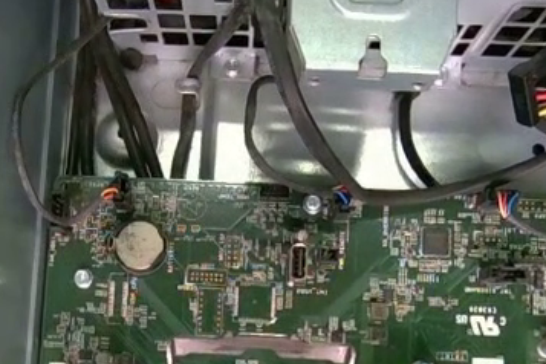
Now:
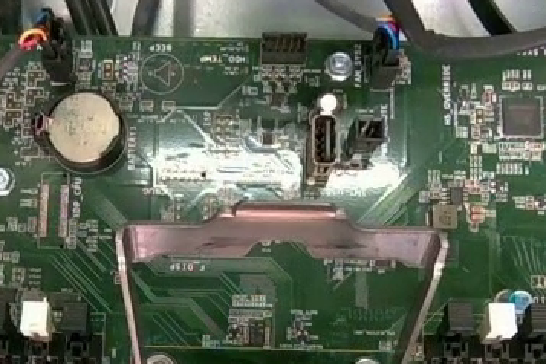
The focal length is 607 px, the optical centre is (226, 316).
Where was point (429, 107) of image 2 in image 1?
[373, 233]
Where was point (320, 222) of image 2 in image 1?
[282, 343]
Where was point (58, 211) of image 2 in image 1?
[121, 300]
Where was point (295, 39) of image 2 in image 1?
[282, 187]
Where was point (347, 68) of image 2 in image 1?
[318, 205]
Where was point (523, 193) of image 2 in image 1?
[434, 295]
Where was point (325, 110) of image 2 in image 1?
[299, 242]
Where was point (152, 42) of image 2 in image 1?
[185, 183]
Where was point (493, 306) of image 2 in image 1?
out of view
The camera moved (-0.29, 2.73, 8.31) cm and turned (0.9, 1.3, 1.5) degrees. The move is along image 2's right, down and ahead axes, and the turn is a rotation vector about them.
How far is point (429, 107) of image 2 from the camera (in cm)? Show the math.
In image 1: (373, 233)
Lens distortion: small
With the camera's turn undone = (373, 233) rotated by (-0.9, -1.3, -1.5) degrees = (356, 239)
Shift in y = 239 − 107 = 132 px
Pixels from centre = 239 − 316 = -77 px
Depth = (focal length × move down − pixels from centre × move ahead) ÷ shift = (607 × 2.73 − (-77) × 8.31) ÷ 132 = (1657.11 − (-639.87)) ÷ 132 = 2296.98 ÷ 132 = 17.4 cm
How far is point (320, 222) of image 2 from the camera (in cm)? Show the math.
In image 1: (282, 343)
Lens distortion: small
With the camera's turn undone = (282, 343) rotated by (-0.9, -1.3, -1.5) degrees = (269, 351)
Shift in y = 351 − 222 = 129 px
Pixels from centre = 351 − 316 = 35 px
Depth = (focal length × move down − pixels from centre × move ahead) ÷ shift = (607 × 2.73 − 35 × 8.31) ÷ 129 = (1657.11 − 290.85) ÷ 129 = 1366.26 ÷ 129 = 10.6 cm
